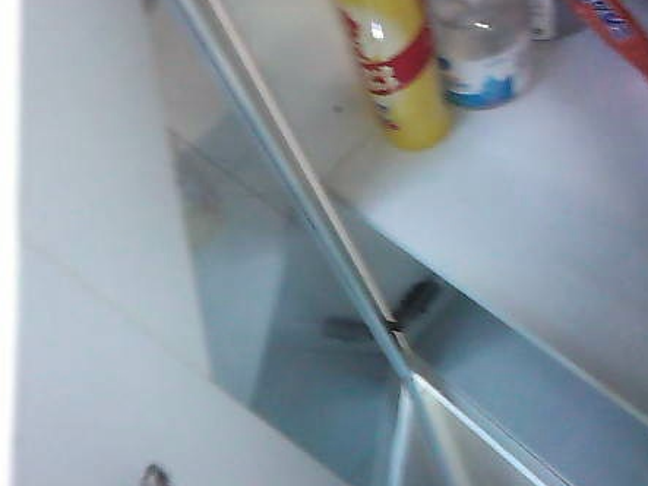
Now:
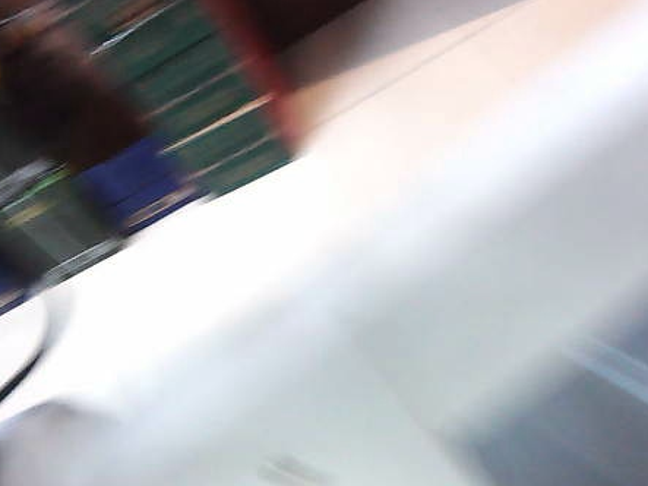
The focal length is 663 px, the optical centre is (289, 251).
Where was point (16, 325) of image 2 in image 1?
out of view
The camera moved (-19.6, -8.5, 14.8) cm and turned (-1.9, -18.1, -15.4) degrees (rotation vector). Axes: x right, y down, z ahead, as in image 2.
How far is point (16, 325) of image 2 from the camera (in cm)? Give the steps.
In image 1: out of view, so can't triangulate
Depth by eye: about 54.6 cm
